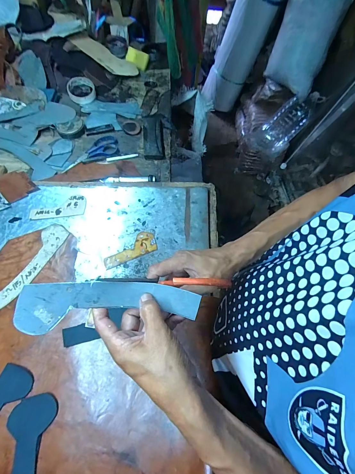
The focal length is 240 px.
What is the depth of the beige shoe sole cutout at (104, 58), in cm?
84.2
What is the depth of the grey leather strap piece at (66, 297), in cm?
28.4
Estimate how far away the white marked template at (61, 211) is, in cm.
57.3
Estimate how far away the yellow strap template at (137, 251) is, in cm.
53.1
